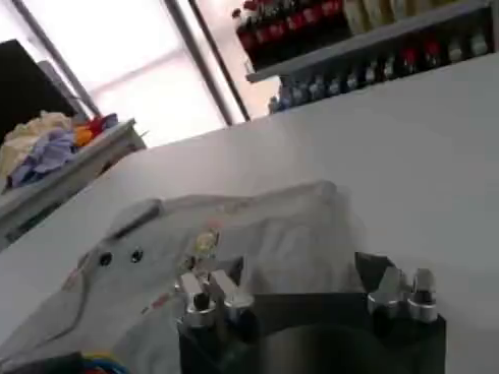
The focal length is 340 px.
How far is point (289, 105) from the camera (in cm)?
140.8
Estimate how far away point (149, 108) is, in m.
2.581
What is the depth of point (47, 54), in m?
2.549
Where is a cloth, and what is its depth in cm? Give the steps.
Location: (50, 154)
Endpoints: (9, 185), (73, 134)
Apparent span = √((73 - 9)² + (185 - 134)²) = 82 px
Physical span ≈ 26.0 cm
Distance from the camera = focal length · physical span / apparent span = 340 · 26.0 / 82 = 107.8 cm
